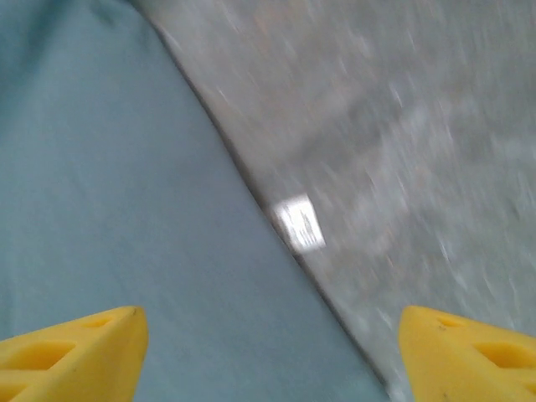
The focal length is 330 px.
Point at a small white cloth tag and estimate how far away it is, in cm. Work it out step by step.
Location: (299, 224)
Opposite edges: (289, 199), (307, 252)
Apparent span = sqrt((307 - 289)^2 + (252 - 199)^2) = 56 px
Actual span: about 3.8 cm
Distance = focal length * actual span / apparent span = 330 * 3.8 / 56 = 22.4 cm
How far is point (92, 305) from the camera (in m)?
0.290
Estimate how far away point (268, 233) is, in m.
0.229
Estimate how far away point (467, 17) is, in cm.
19.0
